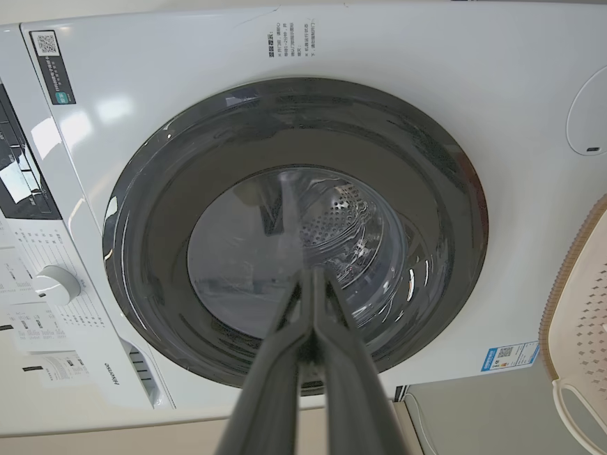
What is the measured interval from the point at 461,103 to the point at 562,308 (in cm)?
31.0

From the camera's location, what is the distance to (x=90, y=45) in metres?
0.362

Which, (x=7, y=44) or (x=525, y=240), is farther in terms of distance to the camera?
(x=525, y=240)

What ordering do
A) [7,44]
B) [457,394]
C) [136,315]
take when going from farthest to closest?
[457,394]
[136,315]
[7,44]

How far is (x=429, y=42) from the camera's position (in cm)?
38.0

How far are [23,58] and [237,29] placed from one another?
0.229 metres

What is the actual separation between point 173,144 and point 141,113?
55 millimetres

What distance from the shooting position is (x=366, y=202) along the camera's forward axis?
49.0 centimetres

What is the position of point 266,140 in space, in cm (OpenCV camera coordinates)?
(-4.0, -9.6, 38.9)

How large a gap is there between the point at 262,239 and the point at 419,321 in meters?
0.285

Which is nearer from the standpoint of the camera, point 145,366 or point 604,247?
point 604,247

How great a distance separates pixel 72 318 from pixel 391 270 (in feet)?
1.713

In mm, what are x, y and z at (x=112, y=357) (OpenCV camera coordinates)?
(-333, 228, 592)

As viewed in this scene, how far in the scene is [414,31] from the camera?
1.225 ft

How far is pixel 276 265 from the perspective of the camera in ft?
1.815

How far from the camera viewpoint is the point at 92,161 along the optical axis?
423 millimetres

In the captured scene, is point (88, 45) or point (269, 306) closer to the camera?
point (88, 45)

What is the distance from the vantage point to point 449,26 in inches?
14.73

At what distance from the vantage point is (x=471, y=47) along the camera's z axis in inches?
15.27

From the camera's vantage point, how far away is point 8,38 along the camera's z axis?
35.8 cm

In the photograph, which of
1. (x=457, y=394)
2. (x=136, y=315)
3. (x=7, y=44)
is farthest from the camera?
(x=457, y=394)

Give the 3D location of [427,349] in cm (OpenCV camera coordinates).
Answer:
(23.7, 23.2, 63.7)

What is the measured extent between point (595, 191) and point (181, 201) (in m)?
0.586
